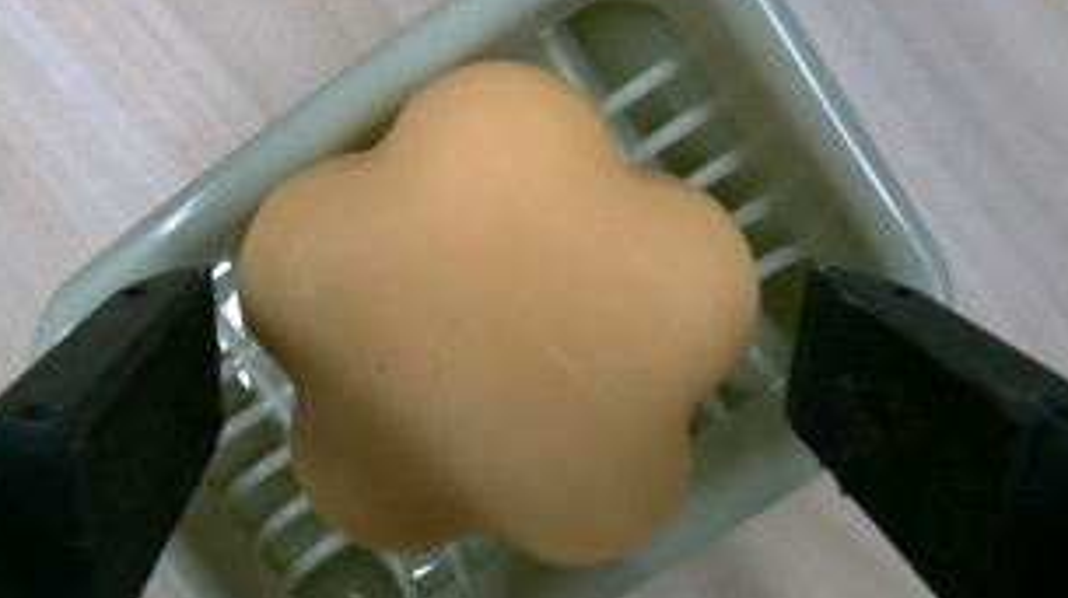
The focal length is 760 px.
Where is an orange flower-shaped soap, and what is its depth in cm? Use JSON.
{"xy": [498, 292], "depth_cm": 7.2}
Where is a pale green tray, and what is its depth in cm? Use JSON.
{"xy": [635, 1], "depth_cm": 11.4}
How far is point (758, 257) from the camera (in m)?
0.123
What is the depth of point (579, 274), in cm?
7.1
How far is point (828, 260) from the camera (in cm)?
11.4
